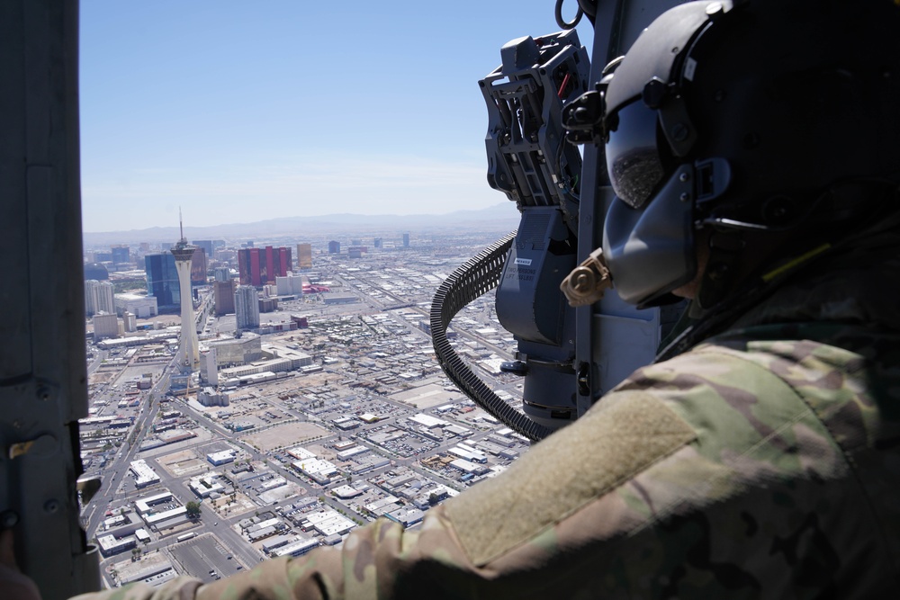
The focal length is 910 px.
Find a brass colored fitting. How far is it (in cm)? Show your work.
Location: (587, 281)
Edge pixels: (569, 305), (604, 259)
Size in the image = sqrt((604 - 569)^2 + (305 - 259)^2) = 58 px
True size ≈ 5.3 cm
Depth = focal length * true size / size in the image = 910 * 5.3 / 58 = 83.2 cm
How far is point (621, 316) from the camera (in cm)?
103.1
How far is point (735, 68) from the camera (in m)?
0.755
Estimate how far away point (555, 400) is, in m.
1.139
